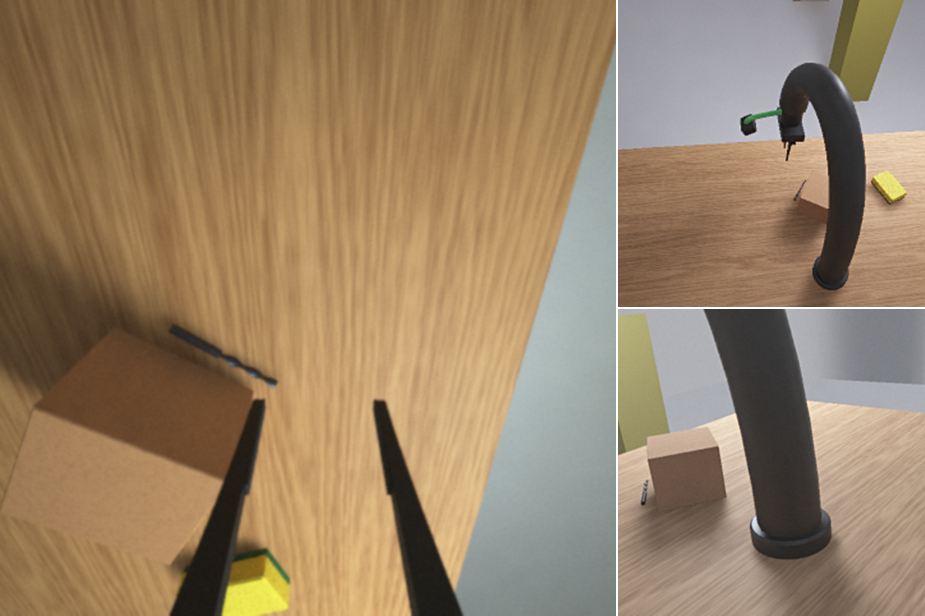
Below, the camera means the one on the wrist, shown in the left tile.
How far does the sponge near (254, 585) lie from the point of view of this shot? [centimeters] Number only.
33.6
I need to know: is the box near (129, 448) over 36 cm from the camera? Write 1 for yes and 0 for no.
0
How far is the surface at (547, 483) beyond the surface at (279, 311) as seen from the camera? [centimeters] Number only.
130.6
How far are the box near (129, 448) and the sponge near (254, 585) from each other? [centimeters] Number only.
23.8
I want to know how far the surface at (339, 342) is from the camera. [centimeters] Number only.
24.6
